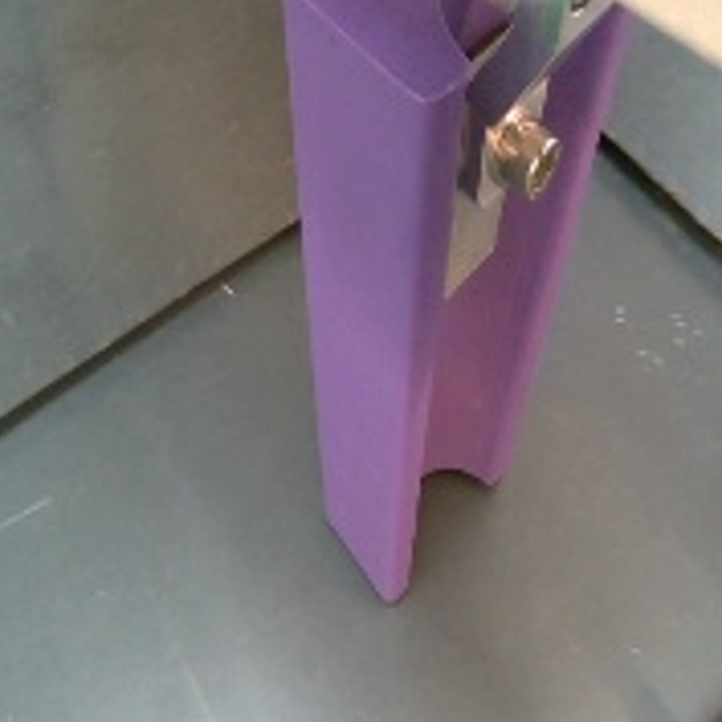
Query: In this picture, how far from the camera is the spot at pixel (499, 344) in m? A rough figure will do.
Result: 0.20
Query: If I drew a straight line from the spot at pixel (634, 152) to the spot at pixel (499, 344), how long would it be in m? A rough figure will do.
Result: 0.15
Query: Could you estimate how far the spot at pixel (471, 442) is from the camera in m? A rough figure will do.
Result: 0.22
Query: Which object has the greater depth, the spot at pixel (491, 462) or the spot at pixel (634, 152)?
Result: spot at pixel (634, 152)
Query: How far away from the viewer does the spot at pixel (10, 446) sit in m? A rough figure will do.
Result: 0.24
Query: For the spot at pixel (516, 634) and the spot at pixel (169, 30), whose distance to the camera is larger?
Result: spot at pixel (169, 30)
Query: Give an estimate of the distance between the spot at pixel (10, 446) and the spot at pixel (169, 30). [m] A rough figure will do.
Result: 0.13
